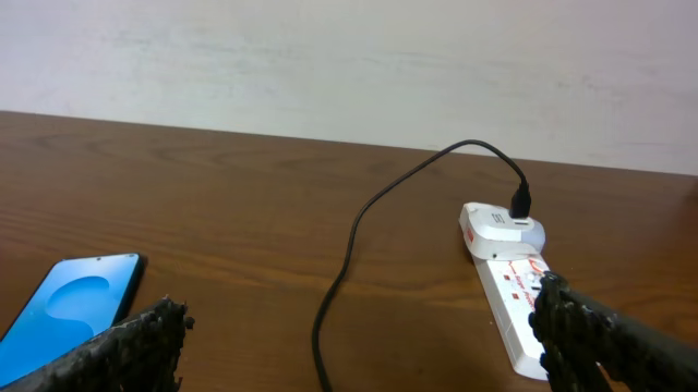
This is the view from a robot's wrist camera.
required lateral move for the white adapter @ (505, 240) = right
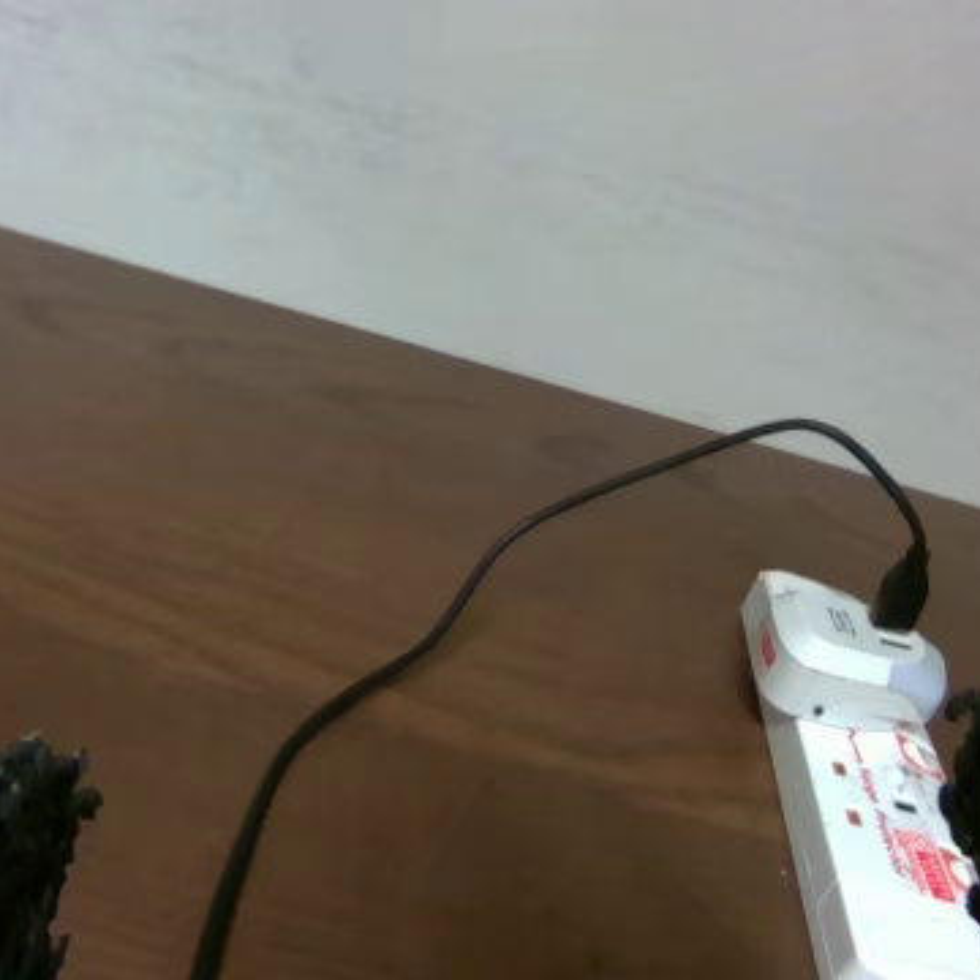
required lateral move for the white adapter @ (850, 676) = right
